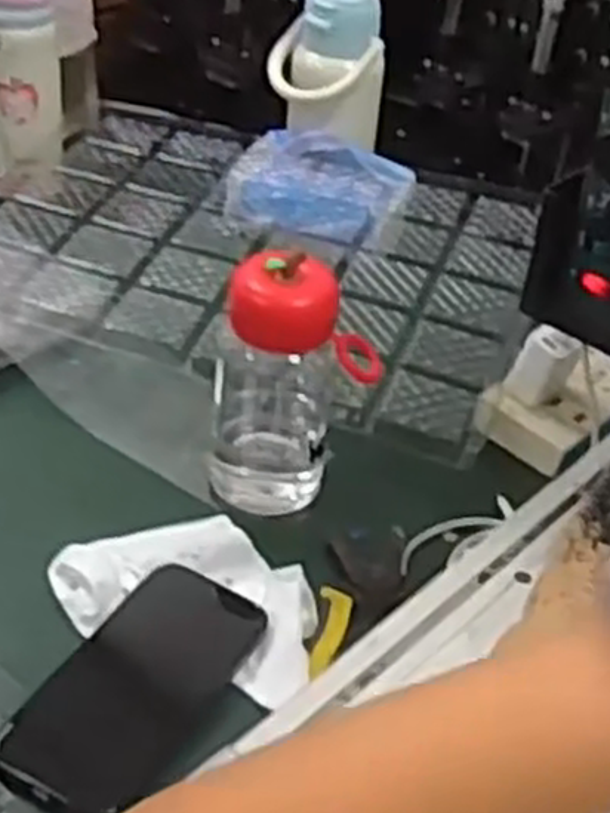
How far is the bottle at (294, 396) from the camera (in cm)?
72.6
